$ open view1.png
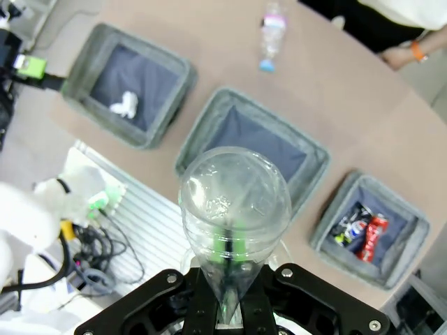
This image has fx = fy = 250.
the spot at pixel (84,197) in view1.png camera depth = 69.0 centimetres.
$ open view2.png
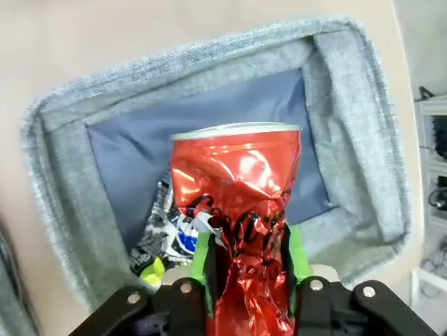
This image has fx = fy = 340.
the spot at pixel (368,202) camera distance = 31.6 centimetres.
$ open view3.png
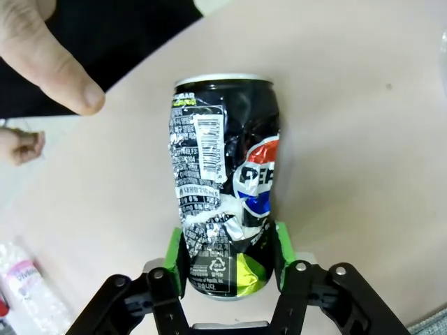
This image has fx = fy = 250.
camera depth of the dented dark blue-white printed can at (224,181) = 11.8 centimetres.
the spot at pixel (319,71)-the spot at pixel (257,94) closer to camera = The spot at pixel (257,94).
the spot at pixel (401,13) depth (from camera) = 10.7 centimetres.
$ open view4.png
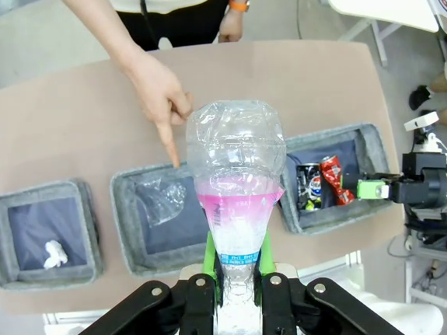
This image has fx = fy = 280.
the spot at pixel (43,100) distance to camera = 59.2 centimetres.
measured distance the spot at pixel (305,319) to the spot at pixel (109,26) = 46.0 centimetres.
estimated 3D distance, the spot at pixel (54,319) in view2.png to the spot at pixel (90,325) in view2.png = 26.2 centimetres.
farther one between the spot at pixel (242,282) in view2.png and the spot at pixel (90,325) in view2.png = The spot at pixel (242,282) in view2.png.
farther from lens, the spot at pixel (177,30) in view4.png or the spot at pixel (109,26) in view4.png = The spot at pixel (177,30) in view4.png.
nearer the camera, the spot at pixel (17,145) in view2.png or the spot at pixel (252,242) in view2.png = The spot at pixel (252,242) in view2.png.
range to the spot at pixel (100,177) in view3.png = 19.6 centimetres.
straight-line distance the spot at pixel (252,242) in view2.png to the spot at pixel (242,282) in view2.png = 2.0 centimetres.
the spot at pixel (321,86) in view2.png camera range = 30.5 centimetres.
